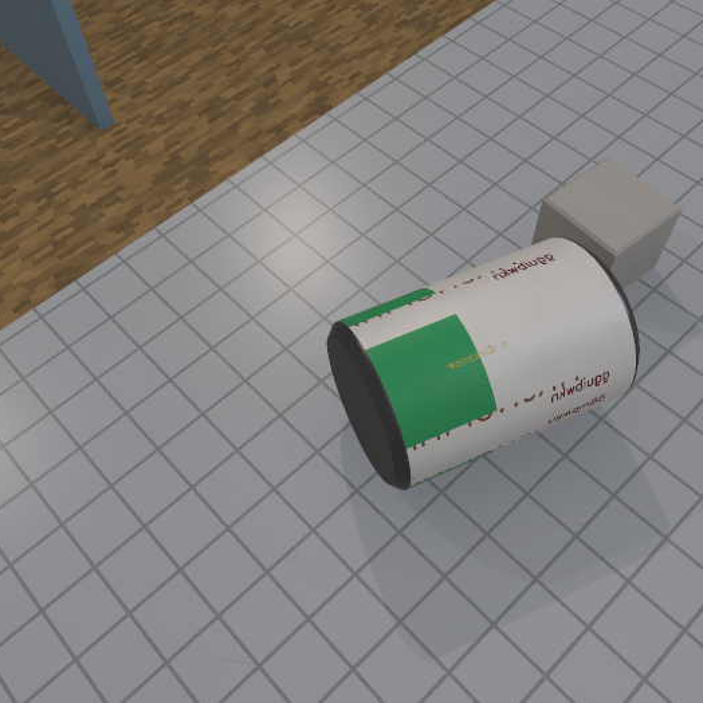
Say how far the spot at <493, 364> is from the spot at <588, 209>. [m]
0.11 m.
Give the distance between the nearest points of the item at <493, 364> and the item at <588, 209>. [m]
0.02 m.
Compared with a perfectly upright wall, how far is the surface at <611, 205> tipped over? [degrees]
90 deg.
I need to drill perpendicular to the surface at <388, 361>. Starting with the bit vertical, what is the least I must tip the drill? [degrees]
7 deg.
